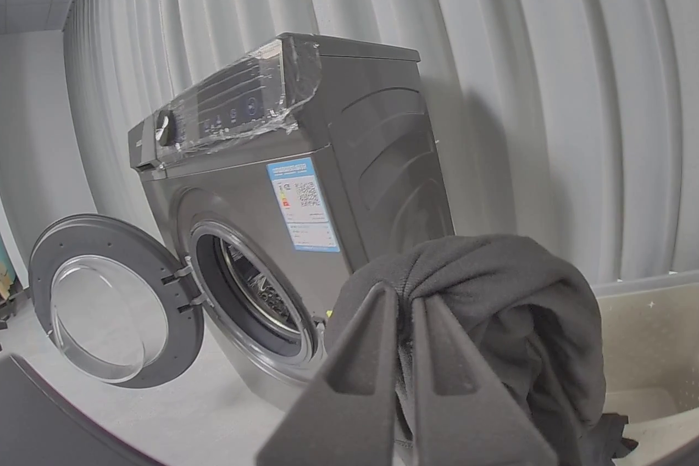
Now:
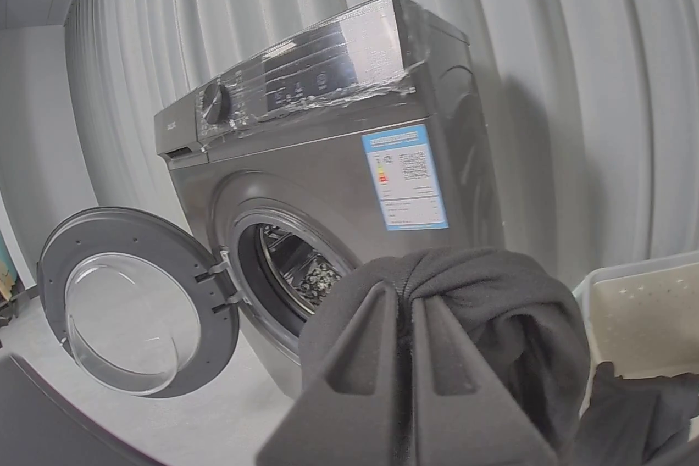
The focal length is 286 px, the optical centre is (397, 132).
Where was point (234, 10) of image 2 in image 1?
[214, 24]
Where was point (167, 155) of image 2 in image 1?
[138, 168]
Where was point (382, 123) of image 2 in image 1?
[281, 155]
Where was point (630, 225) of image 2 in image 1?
[597, 241]
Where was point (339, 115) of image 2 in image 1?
[249, 145]
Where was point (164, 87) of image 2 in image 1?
[152, 96]
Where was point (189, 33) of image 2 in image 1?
[174, 45]
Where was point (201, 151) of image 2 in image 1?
[161, 168]
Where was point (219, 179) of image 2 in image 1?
[176, 193]
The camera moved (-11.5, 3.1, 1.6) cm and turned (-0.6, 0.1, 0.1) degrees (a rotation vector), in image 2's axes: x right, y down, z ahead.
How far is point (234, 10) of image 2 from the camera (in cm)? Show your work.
Same point in image 1: (214, 24)
Lens distortion: too large to triangulate
Depth by eye ~ 100.5 cm
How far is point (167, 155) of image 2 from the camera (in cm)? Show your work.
Same point in image 1: (138, 168)
Lens distortion: too large to triangulate
Depth by eye ~ 49.2 cm
